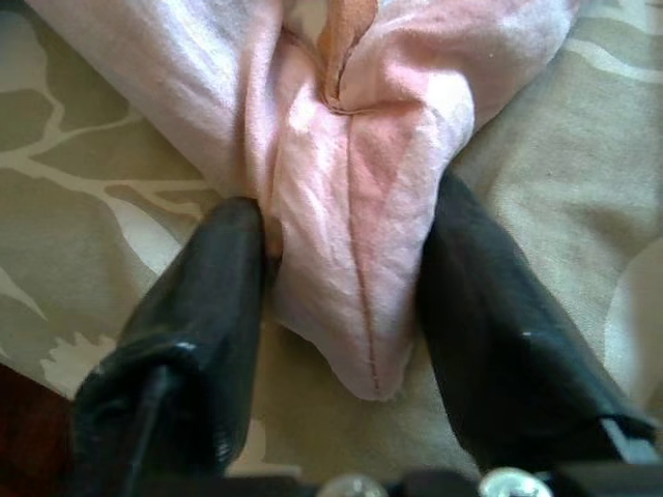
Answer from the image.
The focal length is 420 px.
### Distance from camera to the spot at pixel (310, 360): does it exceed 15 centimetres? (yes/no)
No

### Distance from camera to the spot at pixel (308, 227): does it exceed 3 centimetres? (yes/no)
Yes

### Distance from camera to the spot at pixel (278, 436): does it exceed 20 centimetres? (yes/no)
No

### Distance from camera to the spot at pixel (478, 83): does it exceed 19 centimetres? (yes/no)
No

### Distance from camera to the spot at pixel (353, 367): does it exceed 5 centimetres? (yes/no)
Yes

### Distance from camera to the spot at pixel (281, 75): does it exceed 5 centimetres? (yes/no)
Yes

